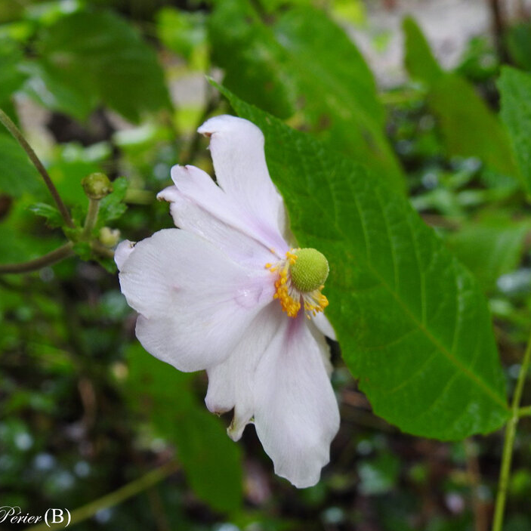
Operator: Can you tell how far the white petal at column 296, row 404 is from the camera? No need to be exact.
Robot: 146 millimeters
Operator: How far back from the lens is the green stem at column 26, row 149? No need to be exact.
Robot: 144 millimeters
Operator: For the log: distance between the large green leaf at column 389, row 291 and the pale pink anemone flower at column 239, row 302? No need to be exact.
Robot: 33 millimeters
